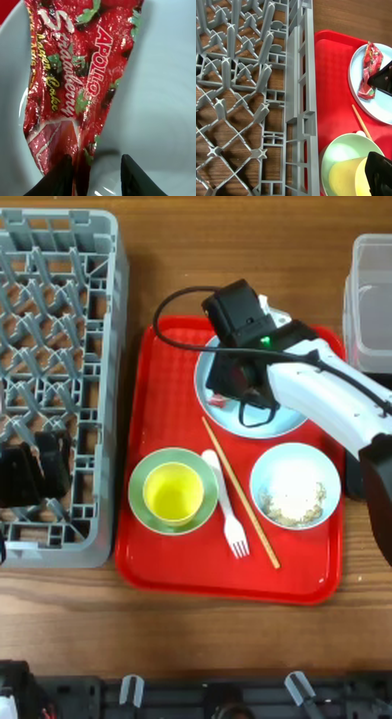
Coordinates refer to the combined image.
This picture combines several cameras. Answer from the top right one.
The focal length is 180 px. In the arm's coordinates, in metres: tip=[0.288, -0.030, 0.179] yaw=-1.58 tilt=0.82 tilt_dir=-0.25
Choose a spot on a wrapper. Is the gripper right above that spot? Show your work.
Wrapper: pixel (371, 65)
Going straight down, the gripper lands at: (249, 160)
Gap right in the picture: about 0.231 m
Gap up in the picture: about 0.183 m
Picture right, in the arm's axes = (cos(yaw), sin(yaw)) = (cos(-1.58), sin(-1.58)) = (-0.009, -1.000)
Picture up, in the arm's axes = (-sin(yaw), cos(yaw)) = (1.000, -0.009)
Move = gap right * picture right + gap up * picture up = 0.231 * (-0.009, -1.000) + 0.183 * (1.000, -0.009) = (0.181, -0.233) m
Target = tip + move = (0.288, -0.030) + (0.181, -0.233) = (0.469, -0.263) m
Distance to move = sqrt(0.181^2 + (-0.233)^2) = 0.295 m
Lined up (within 0.02 m)? 0.295 >= 0.02, so no
